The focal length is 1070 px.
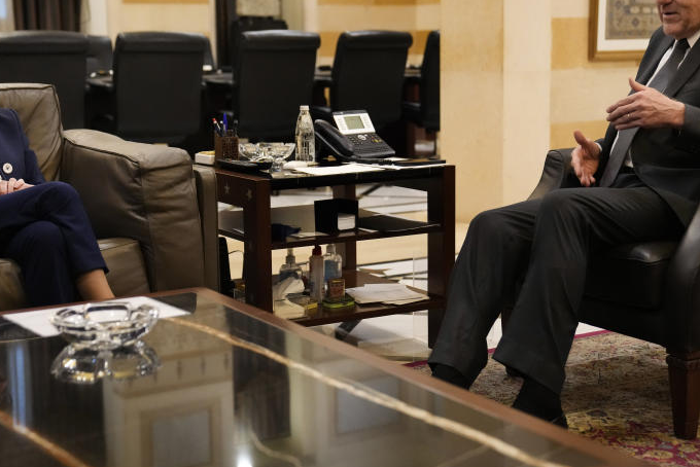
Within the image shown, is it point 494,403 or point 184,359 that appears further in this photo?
point 184,359

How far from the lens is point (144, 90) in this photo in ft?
19.6

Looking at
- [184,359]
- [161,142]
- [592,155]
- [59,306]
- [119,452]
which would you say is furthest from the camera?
[161,142]

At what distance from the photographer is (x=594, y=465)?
1.39 metres

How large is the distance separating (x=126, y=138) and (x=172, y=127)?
28 cm

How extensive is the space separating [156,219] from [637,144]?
137 cm

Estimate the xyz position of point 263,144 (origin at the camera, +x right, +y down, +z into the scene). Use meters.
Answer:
(-0.27, -0.28, 3.35)

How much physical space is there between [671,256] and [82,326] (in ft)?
4.74

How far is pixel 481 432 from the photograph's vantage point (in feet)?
5.04

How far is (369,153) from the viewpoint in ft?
11.3

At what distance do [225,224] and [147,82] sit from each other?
271 cm

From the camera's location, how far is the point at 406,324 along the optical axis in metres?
3.79

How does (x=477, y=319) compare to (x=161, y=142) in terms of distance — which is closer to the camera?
(x=477, y=319)

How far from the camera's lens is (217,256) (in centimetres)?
324

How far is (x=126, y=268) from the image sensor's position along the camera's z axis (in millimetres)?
3067

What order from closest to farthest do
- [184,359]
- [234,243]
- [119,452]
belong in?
[119,452]
[184,359]
[234,243]

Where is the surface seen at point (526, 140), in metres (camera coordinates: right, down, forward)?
(0.90, -0.47, 5.42)

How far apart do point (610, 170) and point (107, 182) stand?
1.48 meters

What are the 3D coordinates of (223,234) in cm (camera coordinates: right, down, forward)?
(-39, 0, 334)

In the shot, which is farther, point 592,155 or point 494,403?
point 592,155

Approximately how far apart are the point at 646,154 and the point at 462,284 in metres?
0.63

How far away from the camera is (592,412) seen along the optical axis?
9.17 ft

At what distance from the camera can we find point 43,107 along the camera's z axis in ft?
11.4
